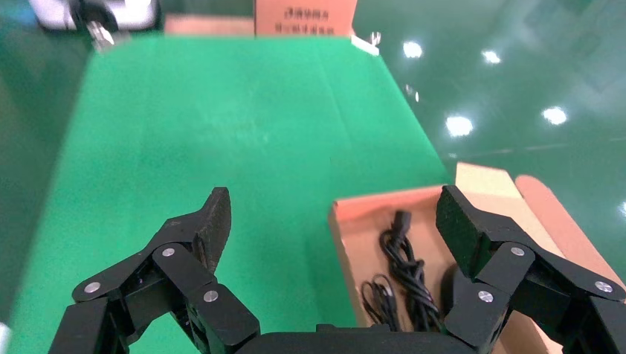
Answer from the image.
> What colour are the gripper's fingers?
Black
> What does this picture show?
A robot gripper's two fingers are seen over a green surface, with an open cardboard box holding bundled dark cables at the lower right and a few blurry items at the far end.
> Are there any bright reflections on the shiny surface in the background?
Yes, several
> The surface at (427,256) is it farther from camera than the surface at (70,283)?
Yes.
